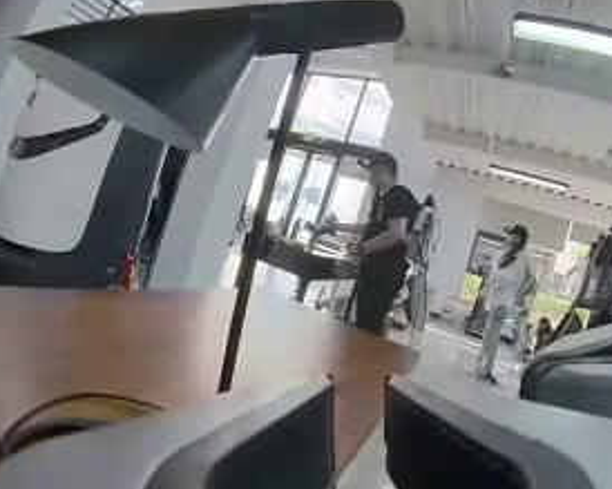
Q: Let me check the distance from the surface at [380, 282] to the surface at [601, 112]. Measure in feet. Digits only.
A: 9.6
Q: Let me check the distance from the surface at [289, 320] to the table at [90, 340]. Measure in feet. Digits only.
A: 1.9
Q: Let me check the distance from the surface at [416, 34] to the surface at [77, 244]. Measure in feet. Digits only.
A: 9.8
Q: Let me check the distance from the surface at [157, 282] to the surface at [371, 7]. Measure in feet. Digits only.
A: 5.2
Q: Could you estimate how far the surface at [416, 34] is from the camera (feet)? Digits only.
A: 8.5
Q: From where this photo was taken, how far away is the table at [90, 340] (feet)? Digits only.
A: 1.6
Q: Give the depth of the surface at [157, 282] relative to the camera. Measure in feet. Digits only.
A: 5.2
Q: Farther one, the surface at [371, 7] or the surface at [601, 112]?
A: surface at [601, 112]
